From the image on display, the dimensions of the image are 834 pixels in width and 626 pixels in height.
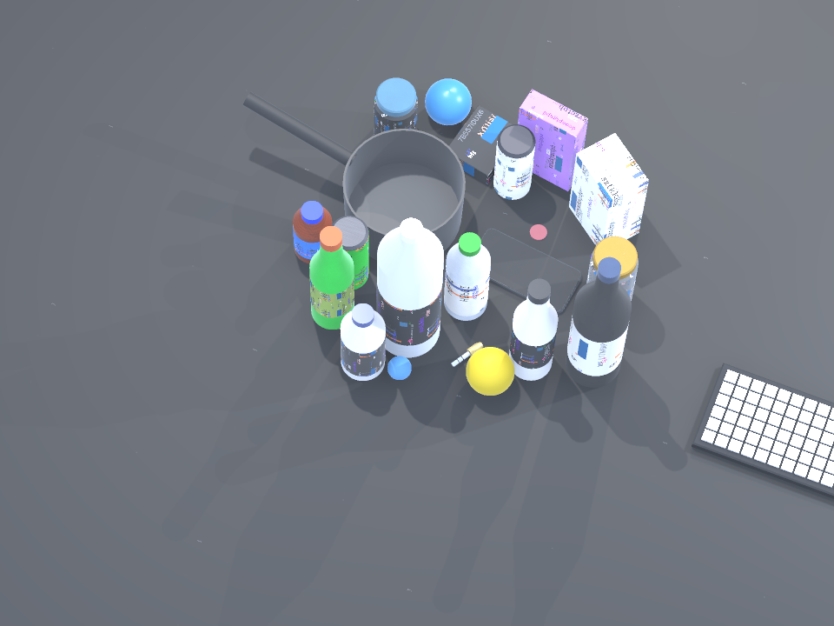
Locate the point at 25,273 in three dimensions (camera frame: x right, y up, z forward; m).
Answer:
(-0.547, 0.055, 4.030)

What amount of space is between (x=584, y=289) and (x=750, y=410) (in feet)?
1.04

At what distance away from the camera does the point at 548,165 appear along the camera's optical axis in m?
4.06

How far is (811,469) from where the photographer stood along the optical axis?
3.91 metres

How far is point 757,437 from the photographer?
392.5 cm

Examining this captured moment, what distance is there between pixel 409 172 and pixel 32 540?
751mm

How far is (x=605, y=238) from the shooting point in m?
3.91

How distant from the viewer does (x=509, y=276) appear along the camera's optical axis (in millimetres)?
4032

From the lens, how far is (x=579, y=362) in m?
3.91

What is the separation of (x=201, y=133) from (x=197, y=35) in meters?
0.16

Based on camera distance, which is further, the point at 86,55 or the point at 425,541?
the point at 86,55

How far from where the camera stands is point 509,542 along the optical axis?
3.87 metres

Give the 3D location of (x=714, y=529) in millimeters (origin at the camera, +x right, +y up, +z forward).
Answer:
(401, -292, 3886)

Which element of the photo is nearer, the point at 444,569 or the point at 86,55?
the point at 444,569

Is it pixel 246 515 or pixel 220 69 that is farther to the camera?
pixel 220 69

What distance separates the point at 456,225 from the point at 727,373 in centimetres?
42.9

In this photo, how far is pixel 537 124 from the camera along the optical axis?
3.98 metres
